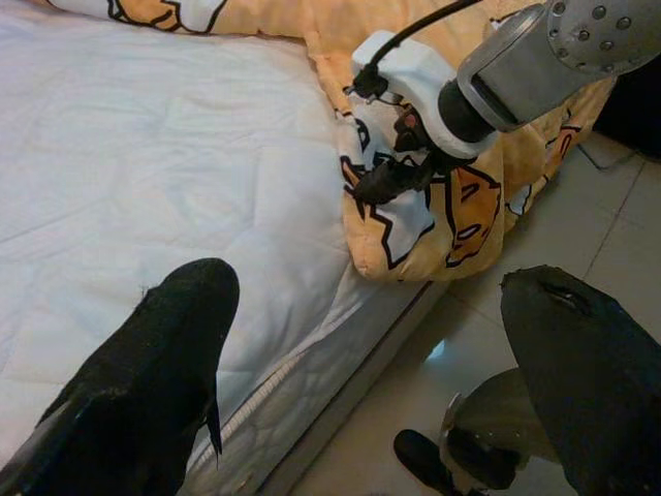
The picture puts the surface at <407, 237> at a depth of 0.370 metres.
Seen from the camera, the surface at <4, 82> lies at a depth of 0.410 metres.
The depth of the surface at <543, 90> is 0.223 metres.
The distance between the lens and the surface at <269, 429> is 0.382 metres.
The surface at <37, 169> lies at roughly 0.344 metres from the camera.
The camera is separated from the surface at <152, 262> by 0.307 metres.
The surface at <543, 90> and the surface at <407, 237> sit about 0.171 metres from each other.
